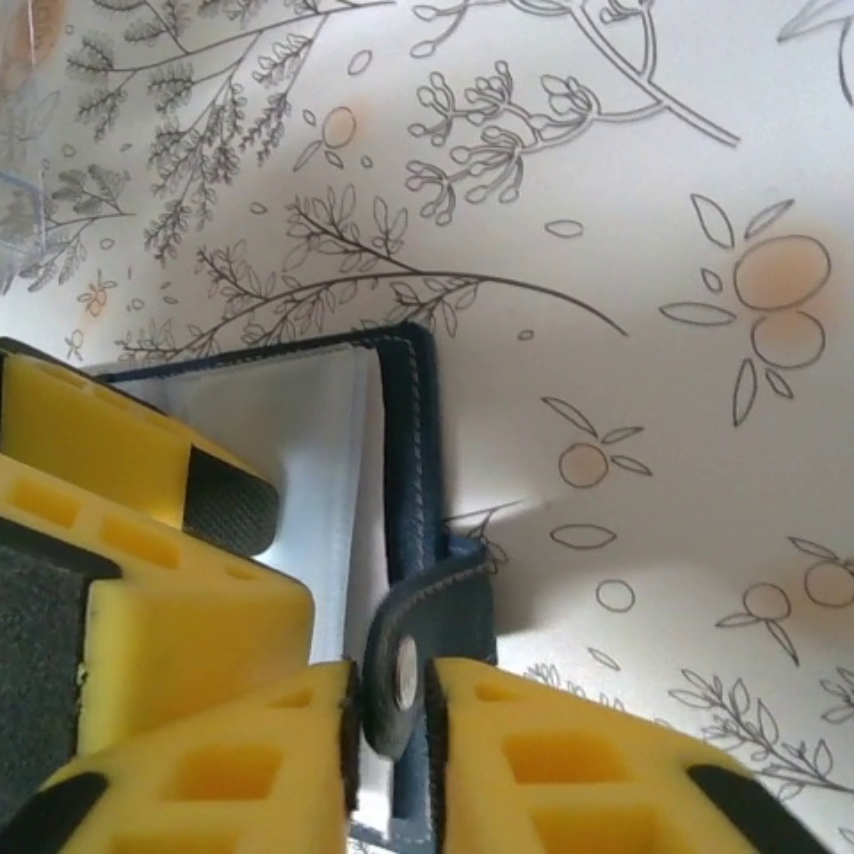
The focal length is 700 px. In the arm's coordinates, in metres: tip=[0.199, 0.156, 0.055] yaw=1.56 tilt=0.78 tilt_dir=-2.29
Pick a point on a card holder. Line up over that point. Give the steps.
Card holder: at (436, 612)
Spot straight below the gripper: (398, 688)
Gap right in the image ≈ -0.004 m
Gap up in the image ≈ 0.007 m
Image right, in the arm's axes = (cos(yaw), sin(yaw)) = (cos(1.56), sin(1.56)) = (0.011, 1.000)
Image up, in the arm's axes = (-sin(yaw), cos(yaw)) = (-1.000, 0.011)
Move = gap right × image right + gap up × image up = -0.004 × (0.011, 1.000) + 0.007 × (-1.000, 0.011) = (-0.007, -0.004) m
New position = tip + move = (0.199, 0.156) + (-0.007, -0.004) = (0.192, 0.152) m
Distance to move = √((-0.007)² + (-0.004)²) = 0.008 m
Already lined up (within 0.02 m)? 0.008 < 0.02, so yes
